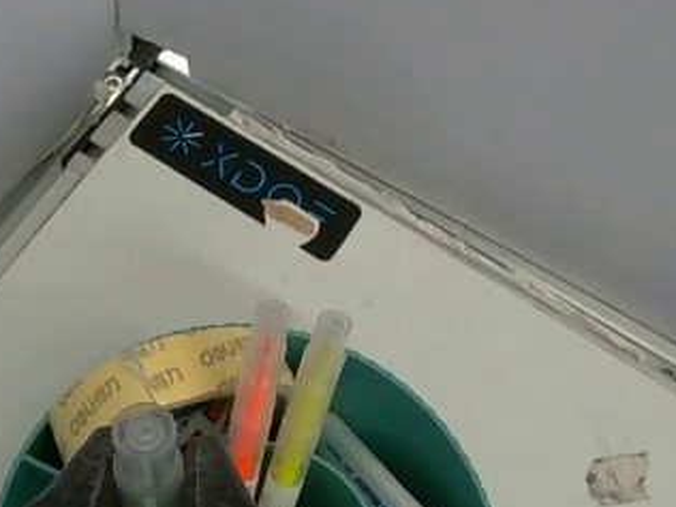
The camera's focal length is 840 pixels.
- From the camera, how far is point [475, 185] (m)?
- 0.408 m.
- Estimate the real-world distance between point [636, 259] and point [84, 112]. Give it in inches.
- 10.8 in.
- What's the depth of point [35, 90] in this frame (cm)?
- 38.3 cm.
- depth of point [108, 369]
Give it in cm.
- 21.1 cm.
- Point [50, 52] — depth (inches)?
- 14.8 in.
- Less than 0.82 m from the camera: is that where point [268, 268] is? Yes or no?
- Yes.
